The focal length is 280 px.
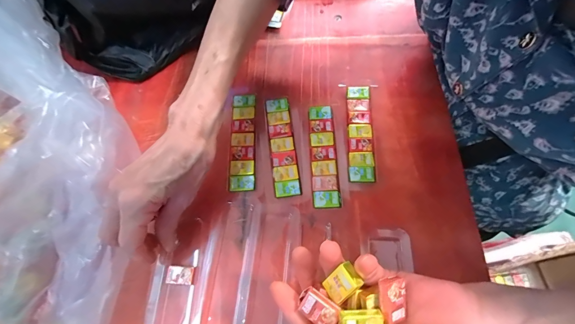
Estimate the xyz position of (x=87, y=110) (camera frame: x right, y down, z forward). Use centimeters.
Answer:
(-19.0, -4.9, 26.8)

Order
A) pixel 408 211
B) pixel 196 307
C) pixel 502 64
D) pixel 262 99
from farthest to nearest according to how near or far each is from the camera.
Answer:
pixel 262 99, pixel 408 211, pixel 196 307, pixel 502 64

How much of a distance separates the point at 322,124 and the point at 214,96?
128 millimetres

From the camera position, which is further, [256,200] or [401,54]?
[401,54]

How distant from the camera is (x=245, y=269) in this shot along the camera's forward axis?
26.7 centimetres

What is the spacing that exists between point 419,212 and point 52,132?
1.151 feet

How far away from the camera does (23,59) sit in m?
0.269

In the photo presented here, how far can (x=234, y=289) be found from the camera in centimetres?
26.5

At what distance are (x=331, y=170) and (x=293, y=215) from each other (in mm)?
61

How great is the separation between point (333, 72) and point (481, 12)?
0.546 ft

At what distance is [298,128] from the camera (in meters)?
0.320

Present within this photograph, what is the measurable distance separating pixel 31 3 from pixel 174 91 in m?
0.165

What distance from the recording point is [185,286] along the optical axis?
0.852 ft

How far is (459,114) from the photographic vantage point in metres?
0.316

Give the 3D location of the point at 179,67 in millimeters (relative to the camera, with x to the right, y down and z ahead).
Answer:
(-142, -124, 370)

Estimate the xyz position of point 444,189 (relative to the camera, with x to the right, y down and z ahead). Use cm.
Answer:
(16.1, 2.8, 28.9)

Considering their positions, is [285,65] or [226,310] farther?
[285,65]

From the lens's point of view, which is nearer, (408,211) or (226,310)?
(226,310)

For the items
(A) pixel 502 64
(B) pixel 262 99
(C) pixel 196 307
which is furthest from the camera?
(B) pixel 262 99

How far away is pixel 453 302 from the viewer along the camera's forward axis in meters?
0.160

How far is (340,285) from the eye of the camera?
0.587ft

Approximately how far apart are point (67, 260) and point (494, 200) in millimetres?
452

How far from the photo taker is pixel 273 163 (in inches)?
11.91
